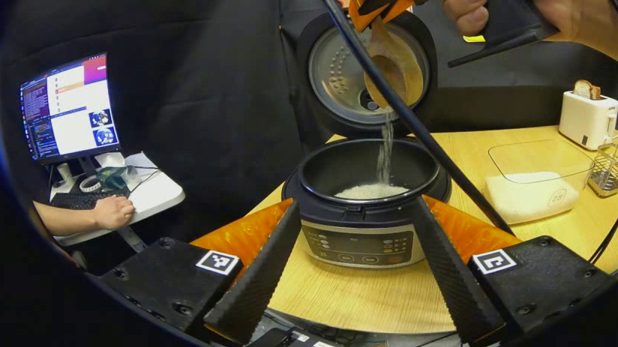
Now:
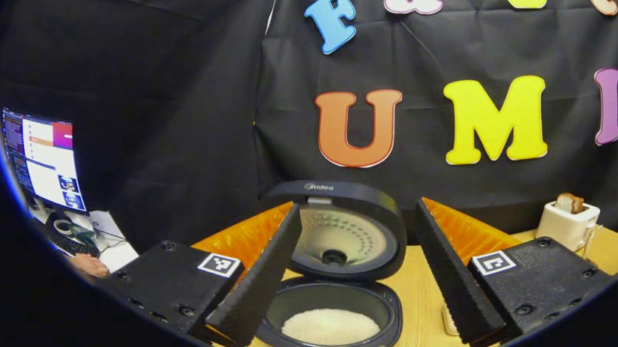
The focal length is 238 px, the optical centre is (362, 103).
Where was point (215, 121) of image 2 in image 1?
[244, 32]
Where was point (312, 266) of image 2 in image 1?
[351, 118]
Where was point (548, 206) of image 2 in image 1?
[567, 93]
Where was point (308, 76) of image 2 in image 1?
out of view
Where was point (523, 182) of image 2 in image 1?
[540, 64]
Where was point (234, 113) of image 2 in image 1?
[260, 24]
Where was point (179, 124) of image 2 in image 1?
[210, 39]
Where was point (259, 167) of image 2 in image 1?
[288, 70]
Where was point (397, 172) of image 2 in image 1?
hidden
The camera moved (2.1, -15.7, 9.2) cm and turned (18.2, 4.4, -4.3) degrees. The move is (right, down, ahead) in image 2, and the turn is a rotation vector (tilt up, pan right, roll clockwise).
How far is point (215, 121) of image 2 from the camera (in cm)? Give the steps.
Match in image 1: (244, 32)
Lens distortion: too large to triangulate
Estimated depth: about 72.6 cm
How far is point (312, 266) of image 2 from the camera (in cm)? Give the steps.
Match in image 1: (351, 118)
Lens distortion: too large to triangulate
Estimated depth: about 30.9 cm
